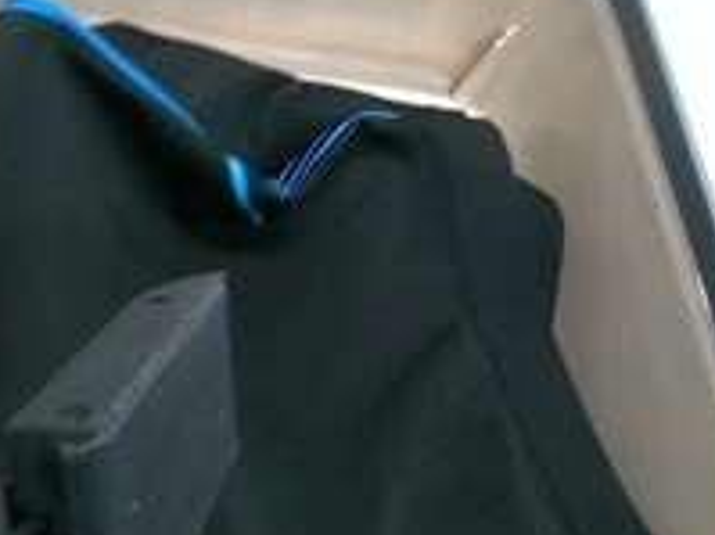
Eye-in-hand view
Query: If I'm looking through this camera, how far away is point (594,306) (centimetres)? Roughly is fine. Return JSON.
Result: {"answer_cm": 25}
Query: Point to the garment. Return JSON.
Result: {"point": [357, 375]}
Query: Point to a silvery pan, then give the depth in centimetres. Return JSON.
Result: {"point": null, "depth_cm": null}
Query: What's farther from the viewpoint: point (84,339) or point (138,52)? Return JSON.
Result: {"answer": "point (138,52)"}
